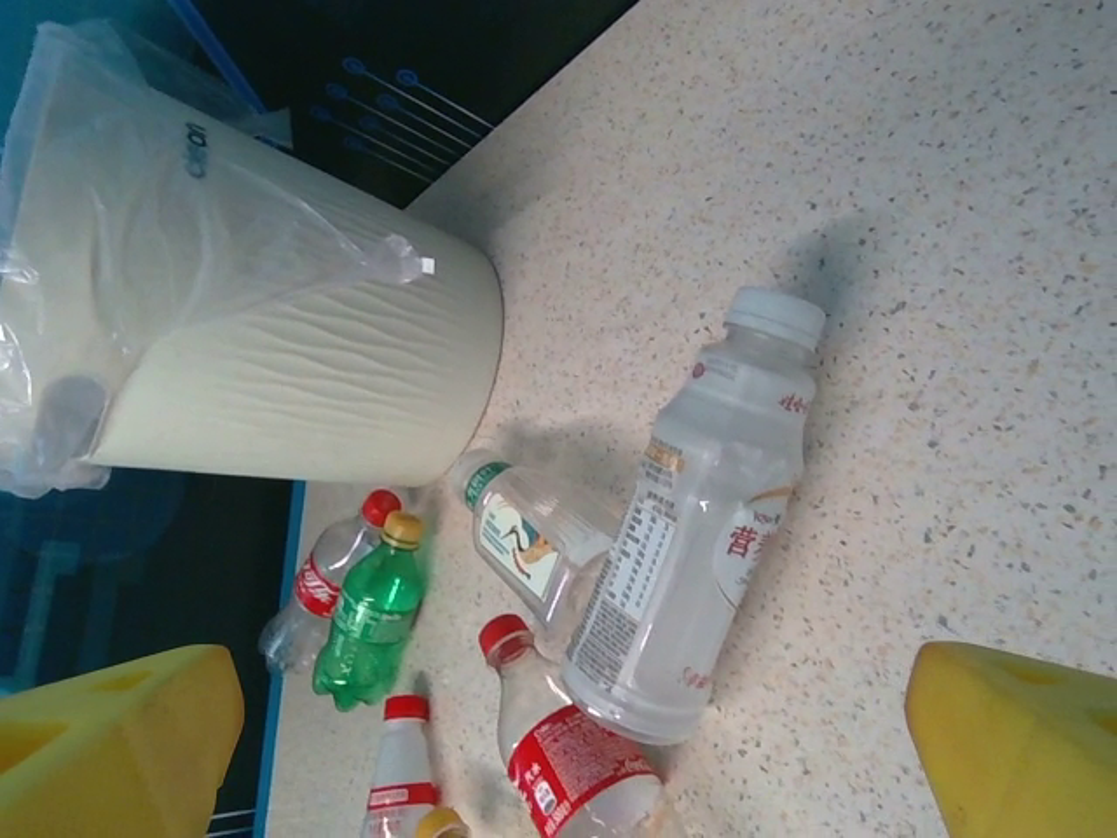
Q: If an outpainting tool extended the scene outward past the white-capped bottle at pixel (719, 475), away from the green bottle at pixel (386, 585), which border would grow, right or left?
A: Right.
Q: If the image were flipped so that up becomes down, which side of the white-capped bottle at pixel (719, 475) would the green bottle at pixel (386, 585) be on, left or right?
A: Left.
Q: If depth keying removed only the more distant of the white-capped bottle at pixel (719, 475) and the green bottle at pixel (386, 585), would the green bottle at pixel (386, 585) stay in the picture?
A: No.
